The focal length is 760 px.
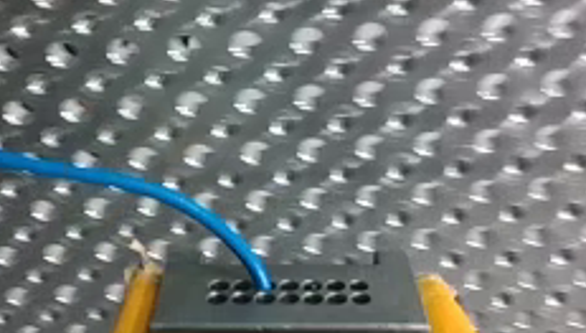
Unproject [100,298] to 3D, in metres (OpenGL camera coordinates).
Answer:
(-0.081, -0.055, -0.318)

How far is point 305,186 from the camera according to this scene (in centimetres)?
29.0

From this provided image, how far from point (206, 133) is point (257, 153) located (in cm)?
2.1

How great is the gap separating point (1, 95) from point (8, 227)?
2.17 inches

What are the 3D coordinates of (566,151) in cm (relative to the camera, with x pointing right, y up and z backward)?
(10.1, 0.6, -28.4)

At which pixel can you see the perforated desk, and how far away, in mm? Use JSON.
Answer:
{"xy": [561, 49], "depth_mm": 266}

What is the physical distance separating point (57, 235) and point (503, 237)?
176 millimetres

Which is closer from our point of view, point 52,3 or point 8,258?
point 52,3

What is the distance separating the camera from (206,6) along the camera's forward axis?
0.853 feet

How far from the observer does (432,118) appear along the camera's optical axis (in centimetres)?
27.7

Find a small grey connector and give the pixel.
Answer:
(290, 316)

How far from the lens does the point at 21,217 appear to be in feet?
0.976

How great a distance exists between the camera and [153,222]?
11.89 inches

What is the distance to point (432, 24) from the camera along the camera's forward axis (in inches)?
10.32

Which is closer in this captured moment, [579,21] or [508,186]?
[579,21]

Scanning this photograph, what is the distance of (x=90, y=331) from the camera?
32.7 centimetres

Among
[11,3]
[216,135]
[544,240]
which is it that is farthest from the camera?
[544,240]

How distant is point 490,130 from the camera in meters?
0.280

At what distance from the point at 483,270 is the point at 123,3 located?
17.3 cm
